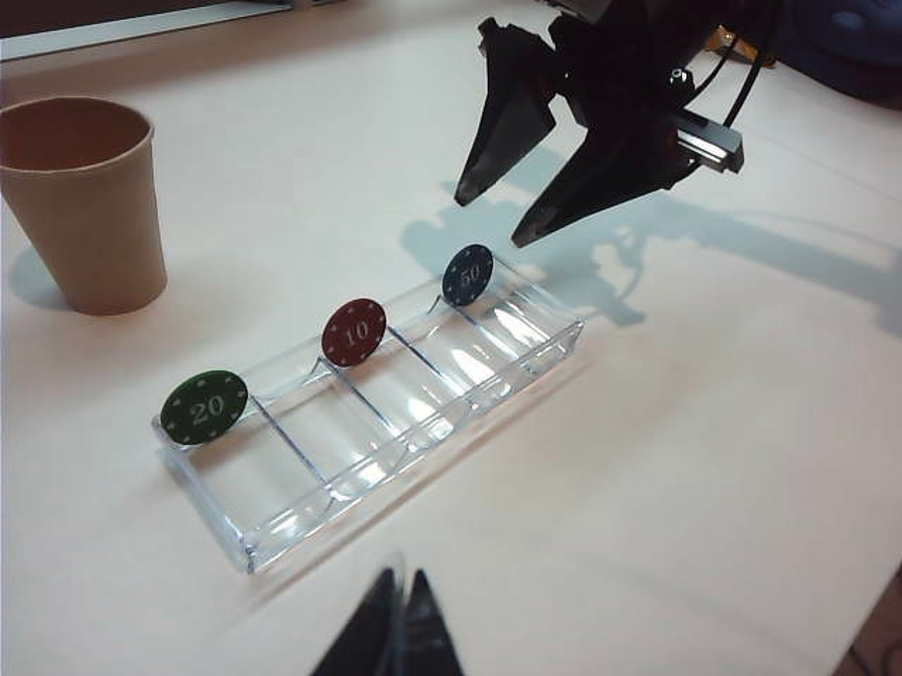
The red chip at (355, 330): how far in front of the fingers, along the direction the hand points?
213 millimetres.
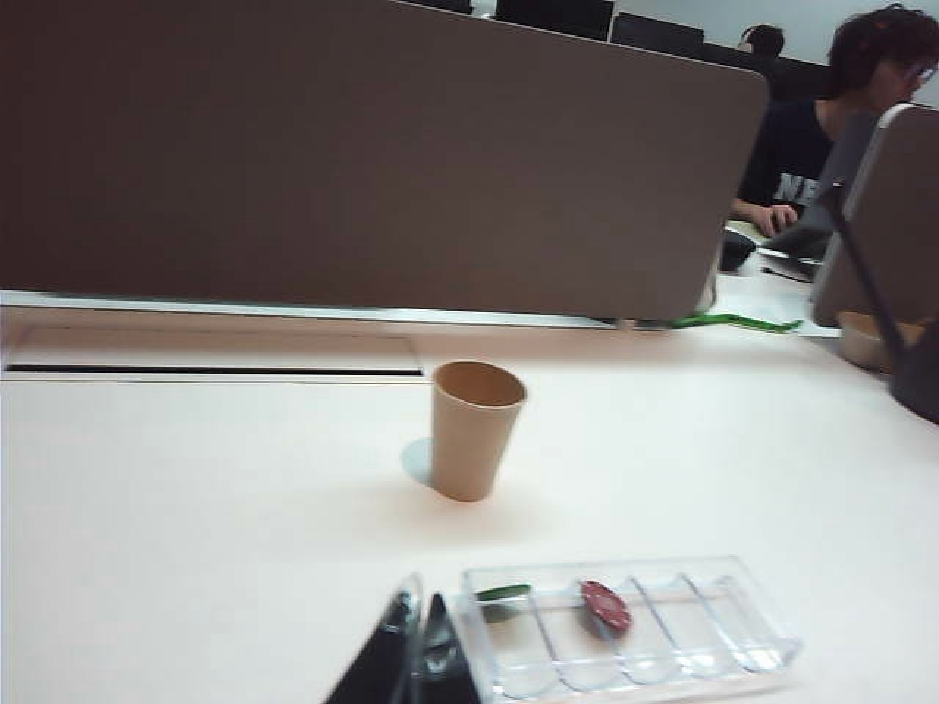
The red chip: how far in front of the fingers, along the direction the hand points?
238 millimetres.
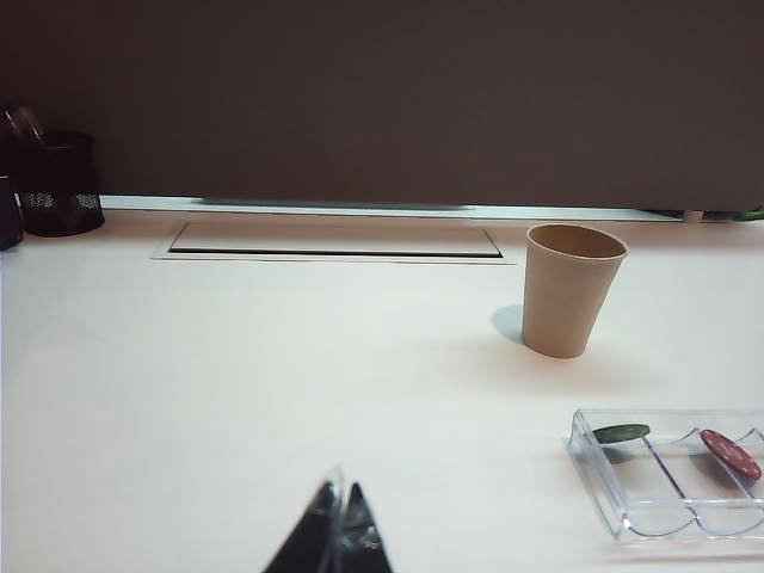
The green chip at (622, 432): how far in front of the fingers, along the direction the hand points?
181 millimetres.
